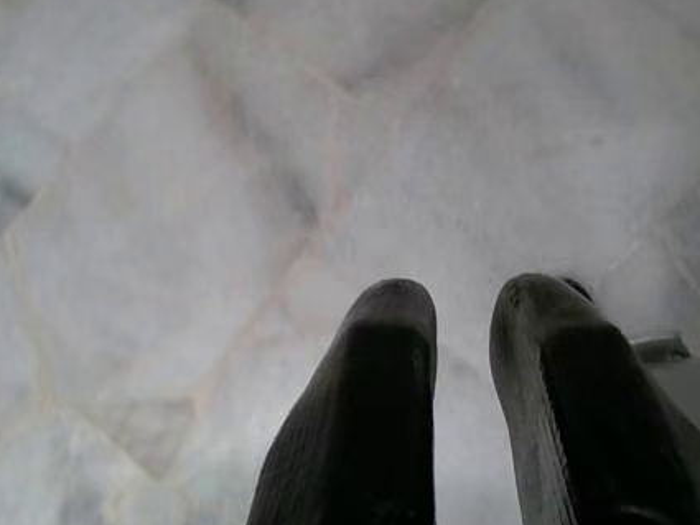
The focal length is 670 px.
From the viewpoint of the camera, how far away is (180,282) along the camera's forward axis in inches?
29.89

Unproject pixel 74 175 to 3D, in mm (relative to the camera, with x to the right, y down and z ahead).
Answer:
(-315, -101, 798)

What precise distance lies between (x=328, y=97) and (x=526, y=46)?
0.689 feet

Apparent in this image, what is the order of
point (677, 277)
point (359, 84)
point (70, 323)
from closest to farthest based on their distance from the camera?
point (677, 277) → point (359, 84) → point (70, 323)

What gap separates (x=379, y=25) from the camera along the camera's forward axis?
688 millimetres

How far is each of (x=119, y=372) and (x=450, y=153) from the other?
0.446 metres

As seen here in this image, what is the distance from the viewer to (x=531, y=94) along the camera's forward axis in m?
0.647

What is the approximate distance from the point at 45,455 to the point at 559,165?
666 mm

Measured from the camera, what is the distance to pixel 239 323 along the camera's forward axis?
73.9 centimetres

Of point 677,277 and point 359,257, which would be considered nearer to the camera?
point 677,277

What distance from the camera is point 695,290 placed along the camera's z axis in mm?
608

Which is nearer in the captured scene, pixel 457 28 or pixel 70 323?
pixel 457 28

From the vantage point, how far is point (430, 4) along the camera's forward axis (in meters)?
0.673

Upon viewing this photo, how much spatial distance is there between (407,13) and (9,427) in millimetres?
659

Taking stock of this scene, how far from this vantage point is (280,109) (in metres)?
0.720

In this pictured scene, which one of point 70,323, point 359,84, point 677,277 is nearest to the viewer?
point 677,277

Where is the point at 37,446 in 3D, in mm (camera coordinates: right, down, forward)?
(-363, 215, 814)

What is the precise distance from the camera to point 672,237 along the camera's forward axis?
0.613m

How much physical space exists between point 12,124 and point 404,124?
479 mm

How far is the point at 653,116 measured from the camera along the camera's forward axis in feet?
2.024

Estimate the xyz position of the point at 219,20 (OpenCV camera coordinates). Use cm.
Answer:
(-14.1, -26.6, 74.0)

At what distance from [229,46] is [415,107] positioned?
220mm

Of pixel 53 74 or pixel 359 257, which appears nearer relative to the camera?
pixel 359 257
